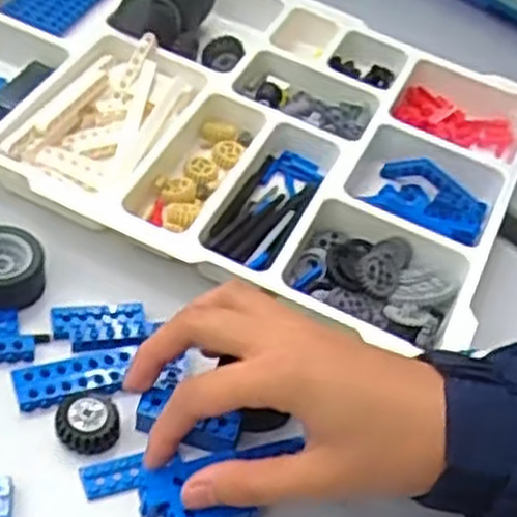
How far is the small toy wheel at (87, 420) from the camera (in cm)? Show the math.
Edge pixels: (54, 424), (120, 424)
True span: about 3.1 cm
Span in the image = 120 - 54 = 66 px
Focal length: about 830 px
Distance from the camera = focal length * true span / span in the image = 830 * 3.1 / 66 = 39.0 cm
